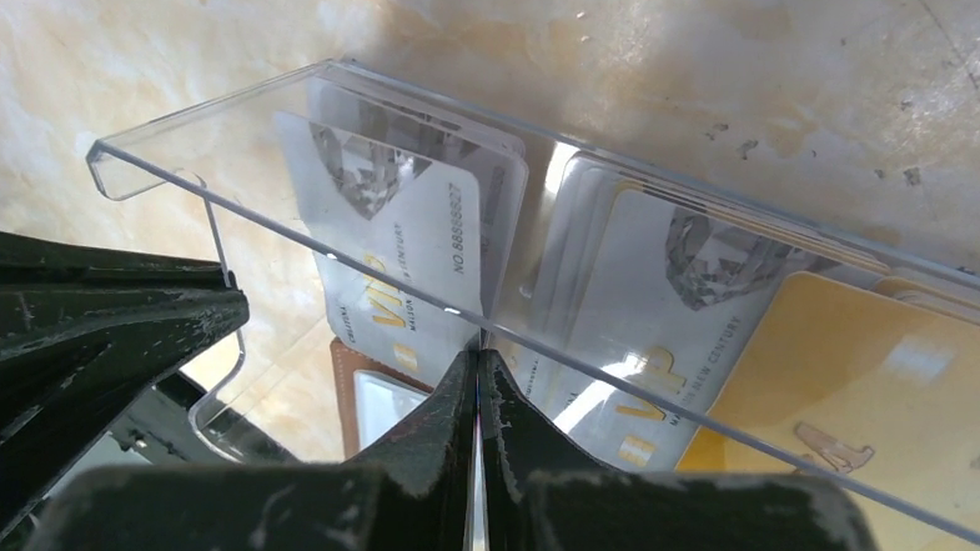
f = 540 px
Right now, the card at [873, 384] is 9 cm from the gripper tips.
